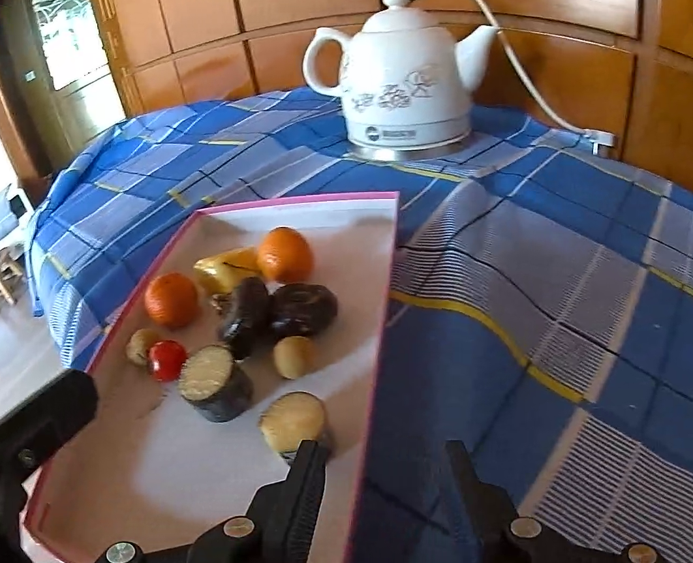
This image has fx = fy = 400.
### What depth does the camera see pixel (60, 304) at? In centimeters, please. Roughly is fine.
36 cm

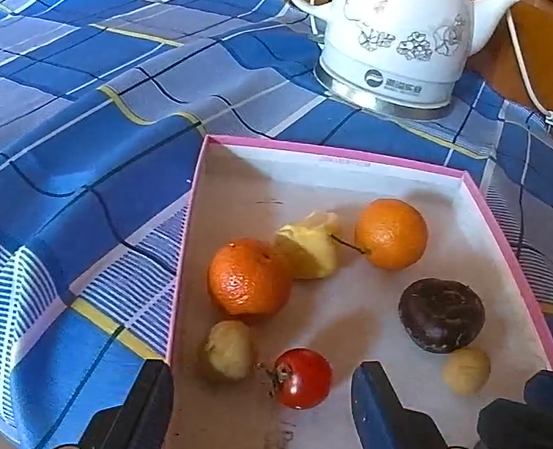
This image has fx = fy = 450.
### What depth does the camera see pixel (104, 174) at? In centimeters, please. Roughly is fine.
24 cm

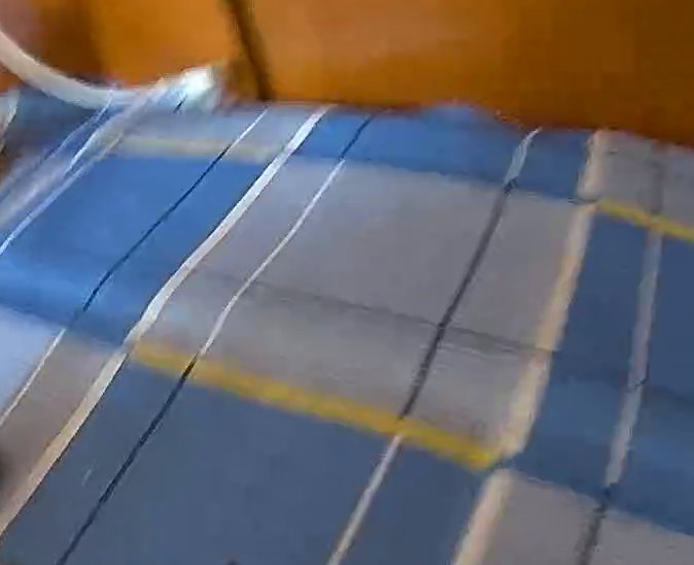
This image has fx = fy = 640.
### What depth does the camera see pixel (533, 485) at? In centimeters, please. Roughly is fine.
20 cm

